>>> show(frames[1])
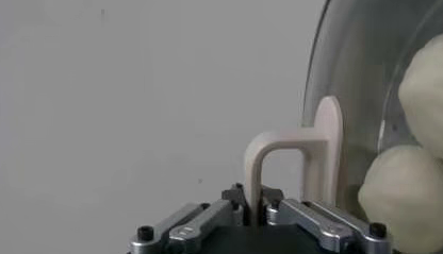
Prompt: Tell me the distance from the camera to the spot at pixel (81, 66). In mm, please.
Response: 482

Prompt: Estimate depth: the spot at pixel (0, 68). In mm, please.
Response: 483

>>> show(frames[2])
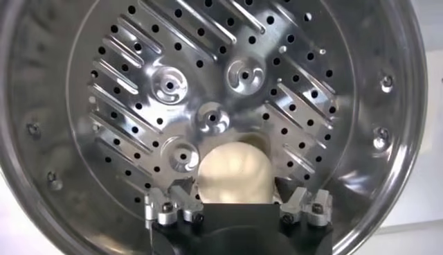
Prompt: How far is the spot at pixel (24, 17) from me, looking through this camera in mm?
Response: 145

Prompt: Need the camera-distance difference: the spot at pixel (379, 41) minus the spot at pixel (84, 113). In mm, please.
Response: -57

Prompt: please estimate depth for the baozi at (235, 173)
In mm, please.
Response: 235

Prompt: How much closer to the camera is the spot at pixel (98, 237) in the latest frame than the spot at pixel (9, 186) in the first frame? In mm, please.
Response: 313

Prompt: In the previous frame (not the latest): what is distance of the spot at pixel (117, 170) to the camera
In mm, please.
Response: 502

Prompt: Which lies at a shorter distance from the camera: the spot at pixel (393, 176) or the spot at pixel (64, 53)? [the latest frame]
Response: spot at pixel (393, 176)

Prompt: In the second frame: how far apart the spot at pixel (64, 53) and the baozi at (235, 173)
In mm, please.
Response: 193

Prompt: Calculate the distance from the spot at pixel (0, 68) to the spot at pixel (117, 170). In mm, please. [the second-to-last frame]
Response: 212

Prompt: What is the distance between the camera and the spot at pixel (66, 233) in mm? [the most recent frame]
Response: 179

